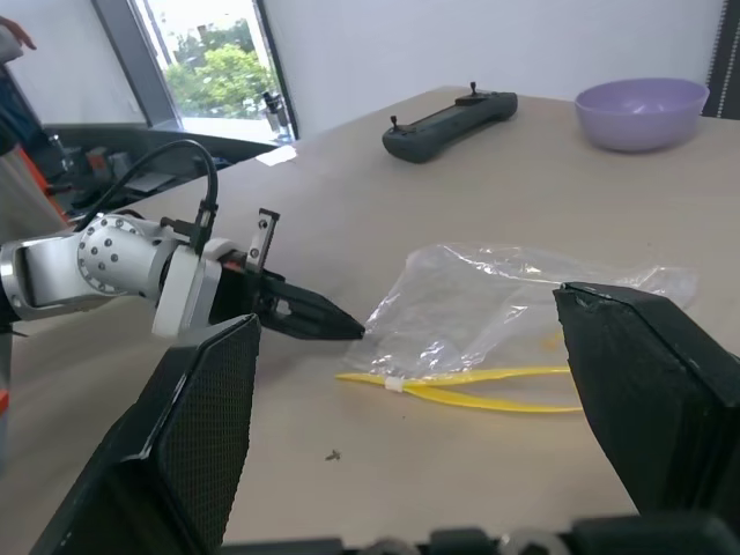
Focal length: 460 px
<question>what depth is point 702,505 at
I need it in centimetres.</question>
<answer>approximately 6.1 cm</answer>
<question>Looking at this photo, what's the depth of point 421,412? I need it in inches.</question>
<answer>approximately 10.9 in</answer>
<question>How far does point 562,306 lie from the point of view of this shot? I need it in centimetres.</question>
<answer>approximately 9.8 cm</answer>
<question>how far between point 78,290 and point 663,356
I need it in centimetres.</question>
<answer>approximately 35.8 cm</answer>
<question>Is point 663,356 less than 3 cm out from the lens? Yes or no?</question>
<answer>no</answer>
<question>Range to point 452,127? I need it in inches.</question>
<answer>approximately 23.2 in</answer>
